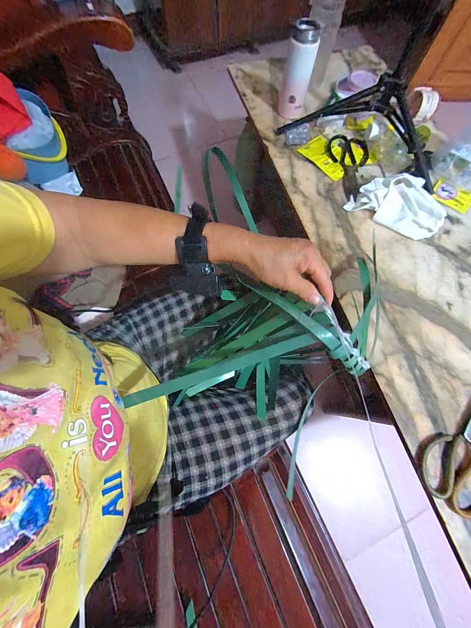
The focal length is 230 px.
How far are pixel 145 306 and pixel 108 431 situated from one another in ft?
0.918

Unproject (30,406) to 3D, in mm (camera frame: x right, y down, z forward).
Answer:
(-160, 72, 182)

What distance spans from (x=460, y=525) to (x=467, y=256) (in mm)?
500

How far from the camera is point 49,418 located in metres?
0.187

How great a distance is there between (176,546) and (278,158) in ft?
3.001

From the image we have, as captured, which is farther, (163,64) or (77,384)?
(163,64)

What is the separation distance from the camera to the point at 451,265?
49.9 centimetres

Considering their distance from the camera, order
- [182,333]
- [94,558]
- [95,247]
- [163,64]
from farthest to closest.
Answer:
[163,64]
[182,333]
[95,247]
[94,558]

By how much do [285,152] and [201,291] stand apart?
434 mm

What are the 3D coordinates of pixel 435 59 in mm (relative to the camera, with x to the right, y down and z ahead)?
(997, -1267, 1165)

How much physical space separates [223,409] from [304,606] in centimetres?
40.4

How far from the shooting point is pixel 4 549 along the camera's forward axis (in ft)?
0.491

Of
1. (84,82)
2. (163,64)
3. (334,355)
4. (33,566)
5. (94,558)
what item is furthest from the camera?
(163,64)

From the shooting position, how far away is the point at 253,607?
41.8 cm

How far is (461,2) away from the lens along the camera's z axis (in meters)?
0.982

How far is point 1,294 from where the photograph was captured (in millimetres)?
207

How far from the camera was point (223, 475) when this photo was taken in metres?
0.387

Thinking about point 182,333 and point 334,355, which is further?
point 182,333

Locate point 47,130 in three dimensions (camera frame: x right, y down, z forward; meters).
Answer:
(-0.507, -0.495, 0.633)

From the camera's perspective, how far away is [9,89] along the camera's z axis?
54.4 centimetres

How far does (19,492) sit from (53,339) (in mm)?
122

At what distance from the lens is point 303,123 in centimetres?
59.9

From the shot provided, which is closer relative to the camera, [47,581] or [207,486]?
[47,581]
